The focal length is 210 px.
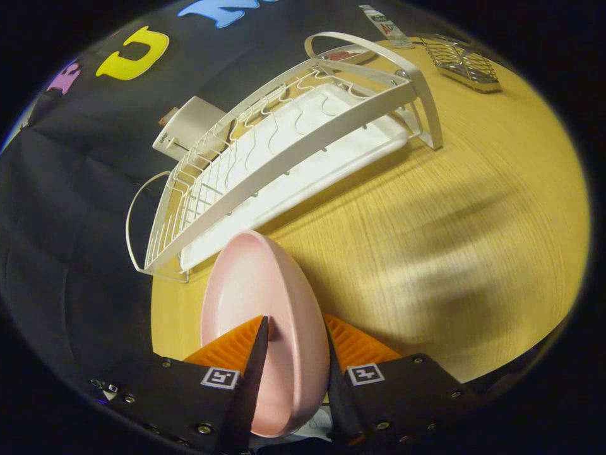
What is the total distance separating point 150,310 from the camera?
0.61m

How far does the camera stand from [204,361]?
6.9 centimetres

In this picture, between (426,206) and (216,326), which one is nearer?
(426,206)

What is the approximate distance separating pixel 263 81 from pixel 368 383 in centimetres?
83.1

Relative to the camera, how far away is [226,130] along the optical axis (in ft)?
1.47

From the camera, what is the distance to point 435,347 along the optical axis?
77mm

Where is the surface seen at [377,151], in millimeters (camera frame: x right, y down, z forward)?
(58, -68, 144)

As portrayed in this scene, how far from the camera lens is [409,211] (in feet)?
0.42

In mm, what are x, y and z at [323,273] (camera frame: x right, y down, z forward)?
(15, 39, 147)

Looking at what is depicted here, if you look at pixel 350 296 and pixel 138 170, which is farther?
pixel 138 170

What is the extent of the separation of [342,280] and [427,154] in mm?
132

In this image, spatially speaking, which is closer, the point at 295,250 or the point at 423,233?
the point at 423,233

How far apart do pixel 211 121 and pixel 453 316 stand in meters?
0.58

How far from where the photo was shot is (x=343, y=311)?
4.84 inches

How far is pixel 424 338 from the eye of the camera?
84mm

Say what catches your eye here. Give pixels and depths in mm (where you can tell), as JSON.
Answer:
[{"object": "small wire basket", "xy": [464, 63]}, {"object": "wooden desk", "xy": [449, 253], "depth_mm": 100}, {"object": "white wire dish rack", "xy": [285, 158]}, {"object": "tube", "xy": [386, 25]}, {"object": "pink plate", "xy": [253, 297]}]

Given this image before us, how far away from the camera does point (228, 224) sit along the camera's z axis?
0.27 m

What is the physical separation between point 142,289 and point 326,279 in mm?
861
